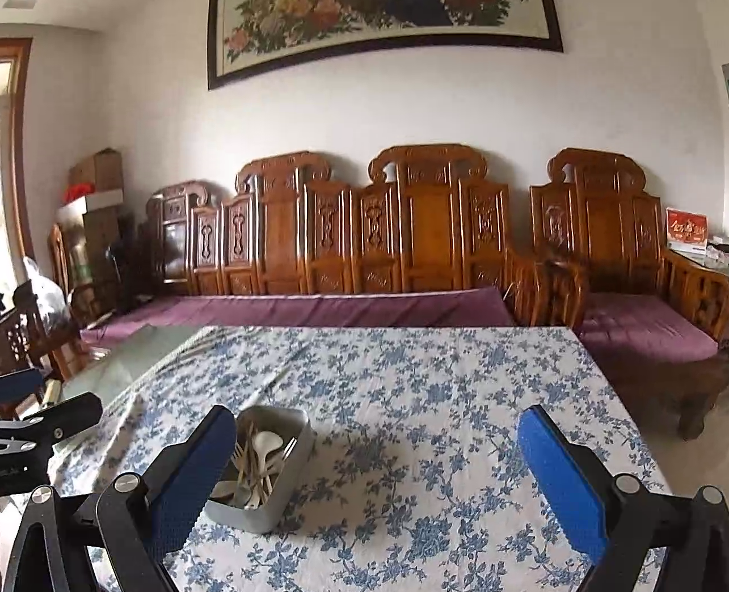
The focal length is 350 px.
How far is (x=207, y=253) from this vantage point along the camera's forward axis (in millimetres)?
1768

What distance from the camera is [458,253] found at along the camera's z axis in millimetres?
1464

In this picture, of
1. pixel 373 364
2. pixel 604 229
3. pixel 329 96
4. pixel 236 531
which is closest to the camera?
pixel 236 531

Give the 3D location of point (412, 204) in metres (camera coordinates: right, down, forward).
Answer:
(0.209, -0.403, 1.492)

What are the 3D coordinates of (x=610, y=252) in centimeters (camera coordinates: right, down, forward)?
(110.1, -21.3, 128.1)

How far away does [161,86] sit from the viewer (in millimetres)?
1617

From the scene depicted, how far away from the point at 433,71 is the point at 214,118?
1167 mm

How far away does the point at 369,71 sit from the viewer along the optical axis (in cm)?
140.3

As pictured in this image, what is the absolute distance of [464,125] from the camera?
1.393 metres

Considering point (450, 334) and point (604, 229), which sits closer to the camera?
point (450, 334)

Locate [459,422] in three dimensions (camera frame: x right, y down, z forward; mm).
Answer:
(158, 209, 540)

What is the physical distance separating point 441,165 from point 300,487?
54.14 inches

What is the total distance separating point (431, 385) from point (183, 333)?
0.789 metres

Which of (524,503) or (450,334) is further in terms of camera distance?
(450,334)

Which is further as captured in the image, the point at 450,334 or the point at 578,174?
the point at 578,174

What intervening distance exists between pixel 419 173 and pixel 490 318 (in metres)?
0.721

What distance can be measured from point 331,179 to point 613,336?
4.439 ft

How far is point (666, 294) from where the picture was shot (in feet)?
3.788

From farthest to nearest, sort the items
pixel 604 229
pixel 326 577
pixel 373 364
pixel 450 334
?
pixel 604 229 > pixel 450 334 > pixel 373 364 > pixel 326 577

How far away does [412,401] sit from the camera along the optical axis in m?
0.609

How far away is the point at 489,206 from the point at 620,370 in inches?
34.34

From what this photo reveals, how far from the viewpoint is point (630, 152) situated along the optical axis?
120.4cm

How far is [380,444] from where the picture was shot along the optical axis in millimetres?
513
